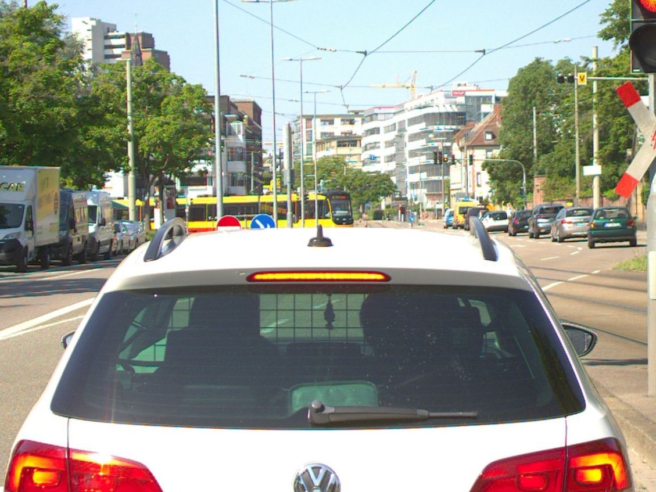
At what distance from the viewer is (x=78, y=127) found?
75.1 metres

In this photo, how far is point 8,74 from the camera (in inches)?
2504

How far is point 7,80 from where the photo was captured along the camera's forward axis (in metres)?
63.8

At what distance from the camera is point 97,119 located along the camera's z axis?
7505cm

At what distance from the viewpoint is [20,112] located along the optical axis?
6465 centimetres

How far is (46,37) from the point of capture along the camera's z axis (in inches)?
2867

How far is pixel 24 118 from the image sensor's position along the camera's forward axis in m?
65.3
